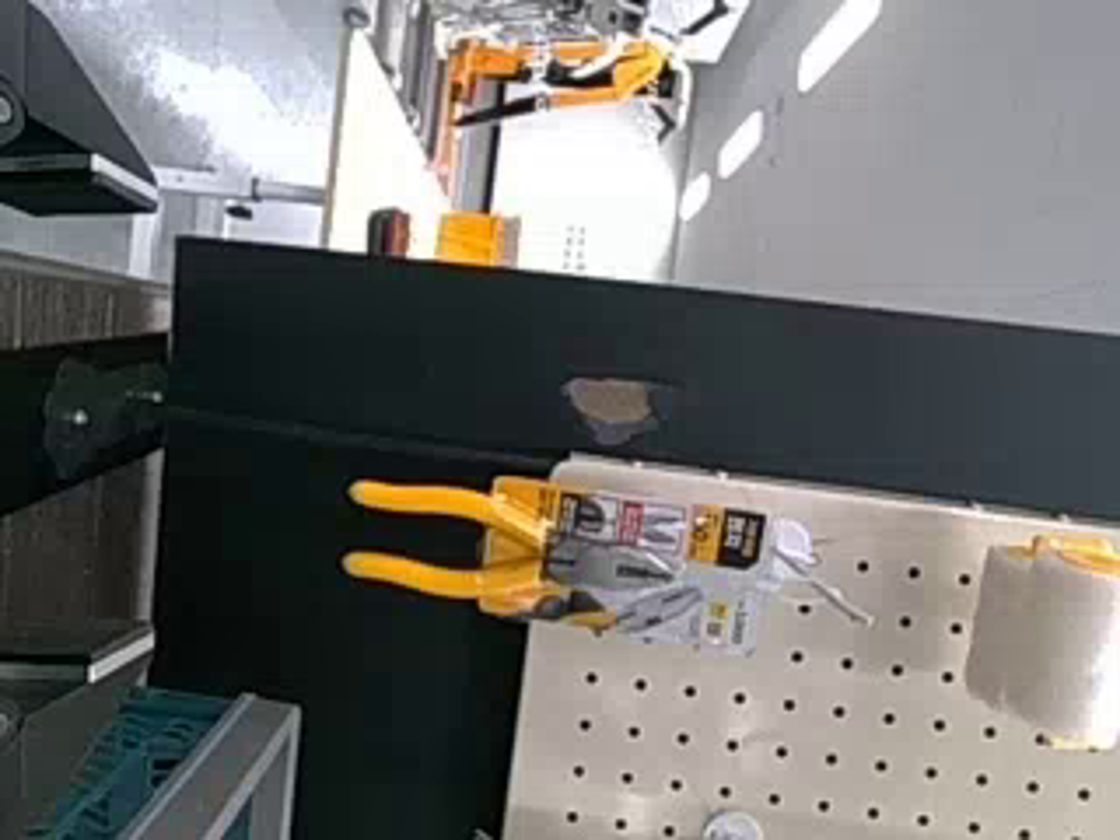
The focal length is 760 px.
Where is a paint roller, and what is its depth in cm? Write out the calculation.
Position in the image: (1055, 645)
Edge pixels: (1099, 540), (1099, 747)
Apparent span = 747 - 540 = 207 px
True span ~ 8.9 cm
Distance from the camera = focal length * true span / apparent span = 760 * 8.9 / 207 = 32.7 cm
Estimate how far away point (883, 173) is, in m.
3.05
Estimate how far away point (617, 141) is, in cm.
662.1
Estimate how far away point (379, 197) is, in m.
1.27
